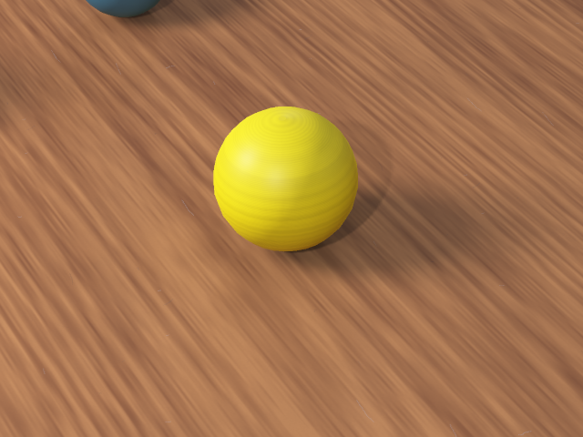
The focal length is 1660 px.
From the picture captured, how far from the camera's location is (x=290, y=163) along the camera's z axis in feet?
2.403

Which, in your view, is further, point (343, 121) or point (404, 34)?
point (404, 34)

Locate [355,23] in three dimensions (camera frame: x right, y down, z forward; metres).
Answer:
(0.036, -0.111, 0.940)

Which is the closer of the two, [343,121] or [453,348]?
[453,348]

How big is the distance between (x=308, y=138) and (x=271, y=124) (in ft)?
0.060

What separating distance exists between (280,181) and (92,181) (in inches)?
5.31

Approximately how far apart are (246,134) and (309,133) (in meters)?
0.028

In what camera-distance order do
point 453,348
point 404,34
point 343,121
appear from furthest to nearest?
point 404,34 → point 343,121 → point 453,348

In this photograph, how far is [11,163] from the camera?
844 mm

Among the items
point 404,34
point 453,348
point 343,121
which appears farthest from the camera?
point 404,34

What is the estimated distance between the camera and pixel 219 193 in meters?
0.752

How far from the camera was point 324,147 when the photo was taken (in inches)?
29.15

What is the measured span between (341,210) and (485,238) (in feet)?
0.246

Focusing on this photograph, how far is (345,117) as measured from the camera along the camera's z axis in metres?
0.864

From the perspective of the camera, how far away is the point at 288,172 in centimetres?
73.2

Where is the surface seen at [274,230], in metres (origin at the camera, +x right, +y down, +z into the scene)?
(-0.008, 0.005, 0.742)

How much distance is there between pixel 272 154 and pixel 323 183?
26mm

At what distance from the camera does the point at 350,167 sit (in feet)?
2.459

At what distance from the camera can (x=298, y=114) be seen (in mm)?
749

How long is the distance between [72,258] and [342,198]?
0.436 feet

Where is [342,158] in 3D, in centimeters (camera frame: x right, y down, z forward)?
(2.3, -2.7, 74.6)

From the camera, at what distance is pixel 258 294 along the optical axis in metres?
0.752

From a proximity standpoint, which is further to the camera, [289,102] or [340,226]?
[289,102]
